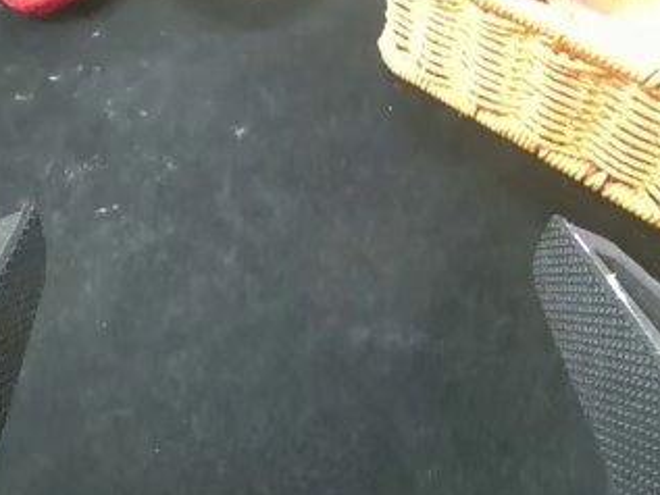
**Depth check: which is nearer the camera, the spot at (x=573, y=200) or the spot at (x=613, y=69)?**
The spot at (x=613, y=69)

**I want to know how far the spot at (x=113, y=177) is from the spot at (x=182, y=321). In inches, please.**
~3.5 inches

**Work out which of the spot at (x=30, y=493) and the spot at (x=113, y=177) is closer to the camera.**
The spot at (x=30, y=493)

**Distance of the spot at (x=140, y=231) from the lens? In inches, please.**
~11.7 inches

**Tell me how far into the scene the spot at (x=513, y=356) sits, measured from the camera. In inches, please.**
~10.2 inches

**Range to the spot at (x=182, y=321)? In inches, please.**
~10.8 inches

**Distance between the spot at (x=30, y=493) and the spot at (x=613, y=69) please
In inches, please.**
~10.1 inches

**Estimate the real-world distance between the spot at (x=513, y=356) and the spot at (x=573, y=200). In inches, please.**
~3.0 inches

